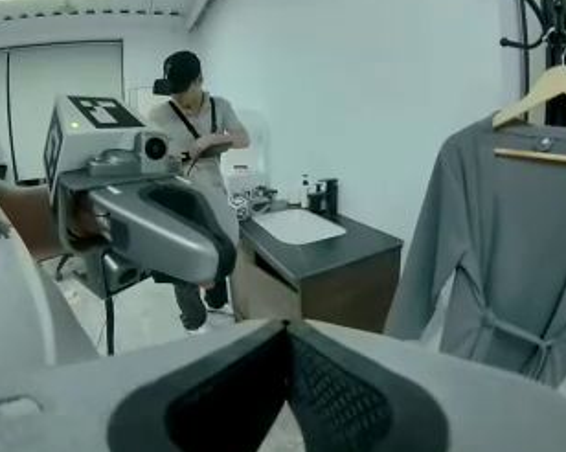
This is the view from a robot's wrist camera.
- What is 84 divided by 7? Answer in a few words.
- It is 12.
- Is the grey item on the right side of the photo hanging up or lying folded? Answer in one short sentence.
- It is hanging up.
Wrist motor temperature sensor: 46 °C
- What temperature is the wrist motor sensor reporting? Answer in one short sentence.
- The wrist motor sensor reports 46 °C.
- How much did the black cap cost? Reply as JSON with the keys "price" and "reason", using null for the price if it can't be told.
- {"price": null, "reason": "The photo does not show what the cap cost."}
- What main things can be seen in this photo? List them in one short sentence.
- In view are a person in a black cap, a white sink in a dark countertop, a grey robe on a wooden hanger, a black rack, and robot gripper parts.
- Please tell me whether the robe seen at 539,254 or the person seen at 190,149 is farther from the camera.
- the person
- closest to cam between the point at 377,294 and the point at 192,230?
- the point at 192,230
